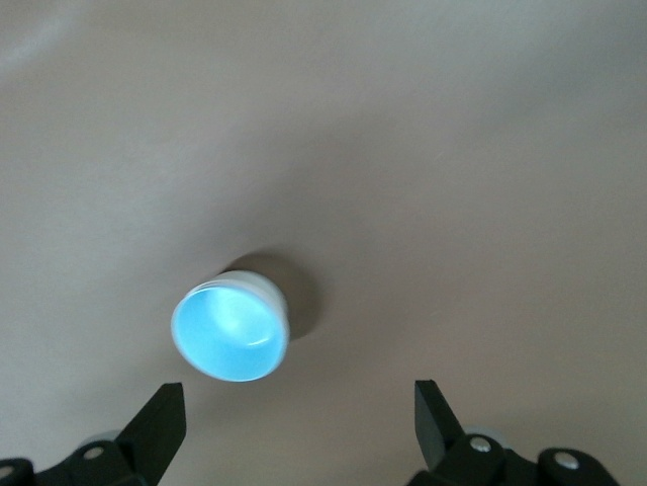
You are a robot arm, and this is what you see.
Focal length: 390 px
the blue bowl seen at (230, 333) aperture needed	11.2 cm
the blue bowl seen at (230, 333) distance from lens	42.1 cm
